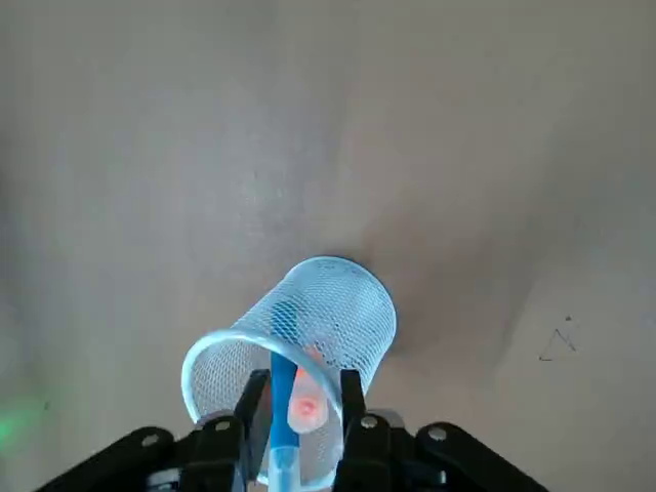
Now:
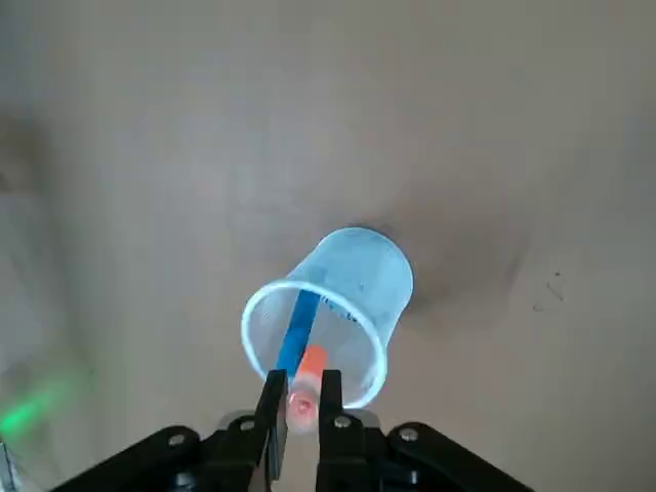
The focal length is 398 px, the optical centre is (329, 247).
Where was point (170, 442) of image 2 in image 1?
on the gripper
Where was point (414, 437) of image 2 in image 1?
on the gripper
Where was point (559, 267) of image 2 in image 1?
[570, 310]
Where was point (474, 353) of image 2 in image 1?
[468, 406]
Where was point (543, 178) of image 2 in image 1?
[552, 204]
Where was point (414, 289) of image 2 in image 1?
[397, 329]
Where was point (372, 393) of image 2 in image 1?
hidden
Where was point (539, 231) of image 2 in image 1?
[547, 267]
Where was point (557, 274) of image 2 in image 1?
[567, 318]
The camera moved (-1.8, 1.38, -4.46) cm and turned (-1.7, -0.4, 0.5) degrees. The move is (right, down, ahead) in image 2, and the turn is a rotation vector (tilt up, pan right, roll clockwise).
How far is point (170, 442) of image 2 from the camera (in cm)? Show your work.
In image 1: it moves with the camera, so can't triangulate
Estimated depth ≈ 10.0 cm
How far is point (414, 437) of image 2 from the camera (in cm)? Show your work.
In image 1: it moves with the camera, so can't triangulate
Estimated depth ≈ 9.9 cm
